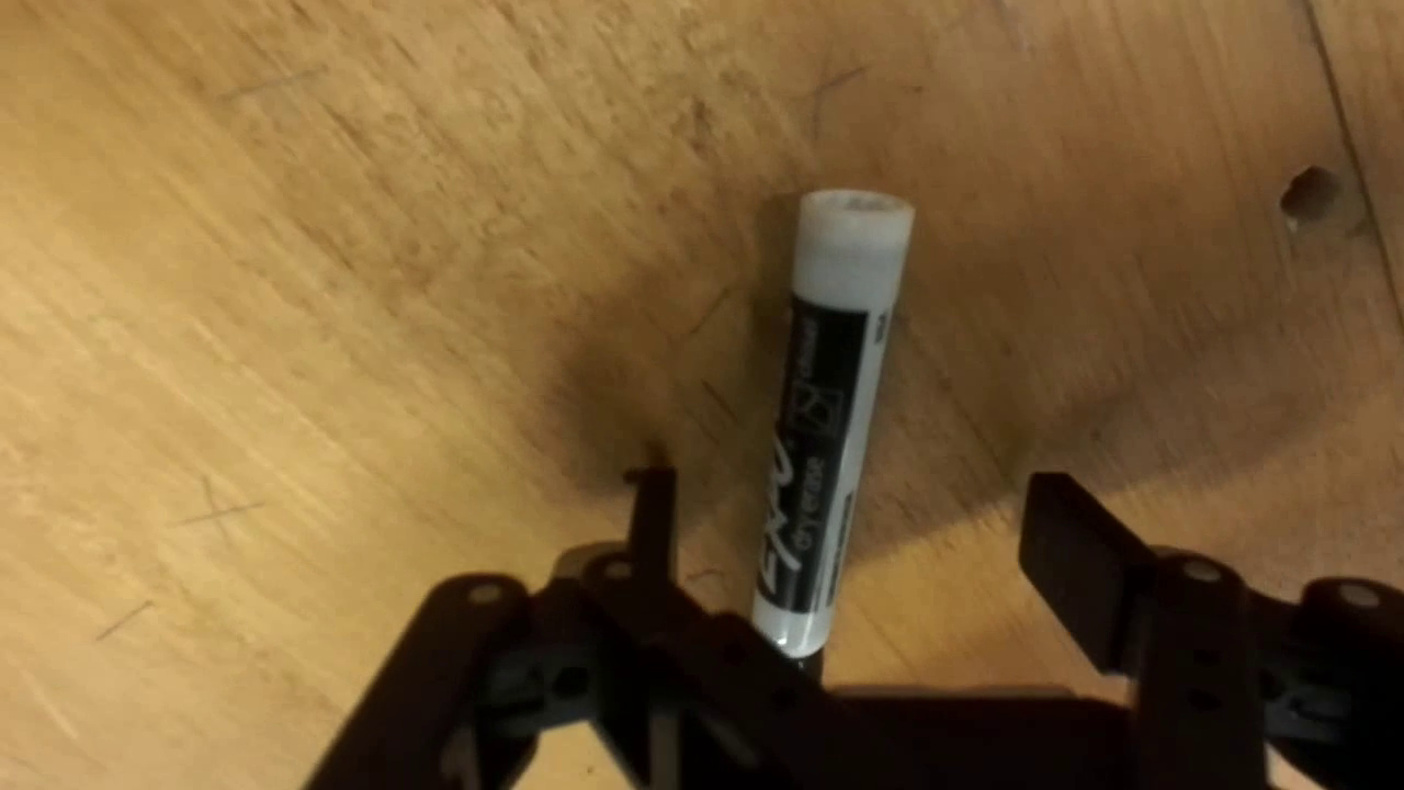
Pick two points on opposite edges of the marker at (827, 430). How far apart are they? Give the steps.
Actual span ≈ 1.6 cm
Edges: (777, 420), (866, 438)
Span in the image = √((866 - 777)² + (438 - 420)²) = 91 px
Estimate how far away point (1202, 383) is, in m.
0.159
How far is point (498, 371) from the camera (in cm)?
15.1
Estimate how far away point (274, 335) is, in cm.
14.6
